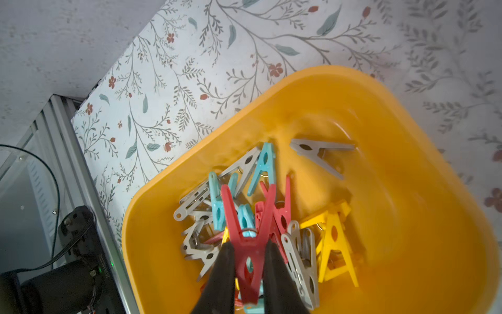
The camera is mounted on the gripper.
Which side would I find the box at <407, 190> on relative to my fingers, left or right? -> Hmm, right.
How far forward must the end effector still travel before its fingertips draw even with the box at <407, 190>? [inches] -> 2.1 in ahead.
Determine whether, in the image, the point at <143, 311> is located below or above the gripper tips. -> In the image, the point at <143, 311> is below the gripper tips.
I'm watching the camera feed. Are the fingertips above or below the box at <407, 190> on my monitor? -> In the shot, the fingertips are below the box at <407, 190>.
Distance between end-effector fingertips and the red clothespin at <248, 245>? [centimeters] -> 1.1 cm.
